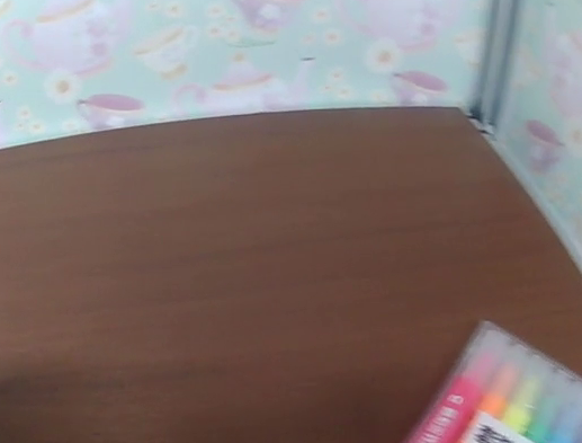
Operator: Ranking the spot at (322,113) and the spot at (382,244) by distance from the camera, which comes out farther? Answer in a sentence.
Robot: The spot at (322,113) sits farther back.
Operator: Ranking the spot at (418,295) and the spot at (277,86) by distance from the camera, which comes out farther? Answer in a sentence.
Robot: The spot at (277,86) sits farther back.
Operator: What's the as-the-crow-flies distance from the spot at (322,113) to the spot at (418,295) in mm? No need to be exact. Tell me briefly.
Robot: Roughly 222 mm.
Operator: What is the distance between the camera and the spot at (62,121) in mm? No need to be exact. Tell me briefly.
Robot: Looks like 441 mm.
